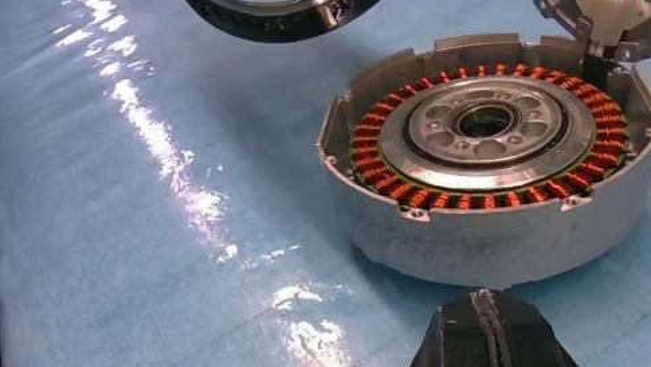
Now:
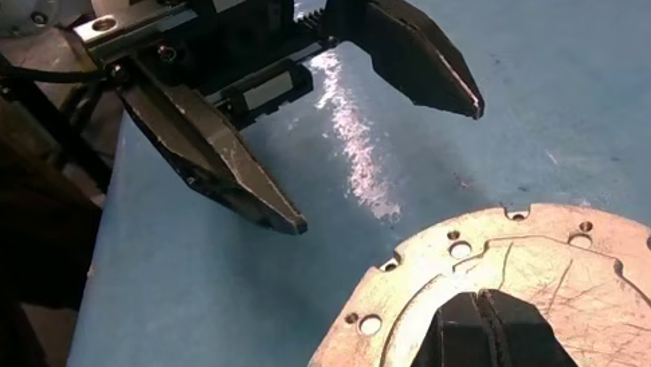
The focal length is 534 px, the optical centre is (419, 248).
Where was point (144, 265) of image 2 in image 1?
[87, 203]
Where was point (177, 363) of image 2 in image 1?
[158, 252]
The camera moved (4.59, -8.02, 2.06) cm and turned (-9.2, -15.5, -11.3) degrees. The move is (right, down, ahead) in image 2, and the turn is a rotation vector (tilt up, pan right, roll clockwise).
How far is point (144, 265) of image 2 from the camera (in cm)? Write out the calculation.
Match in image 1: (87, 203)
Lens distortion: small
Corrected for the turn = (87, 203) rotated by (9.2, 15.5, 11.3) degrees = (276, 79)
Parallax in y = 79 - 265 = -186 px
Pixels from centre = 79 - 248 = -169 px
Depth = (focal length × move down - pixels from centre × move ahead) / parallax = (534 × (-8.02) - (-169) × 2.06) / (-186) = (-4282.68 - (-348.14)) / (-186) = -3934.54 / (-186) = 21.2 cm
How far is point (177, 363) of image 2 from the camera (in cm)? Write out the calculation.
Match in image 1: (158, 252)
Lens distortion: small
Corrected for the turn = (158, 252) rotated by (9.2, 15.5, 11.3) degrees = (328, 135)
Parallax in y = 135 - 363 = -228 px
Pixels from centre = 135 - 248 = -113 px
Depth = (focal length × move down - pixels from centre × move ahead) / parallax = (534 × (-8.02) - (-113) × 2.06) / (-228) = (-4282.68 - (-232.78)) / (-228) = -4049.9 / (-228) = 17.8 cm
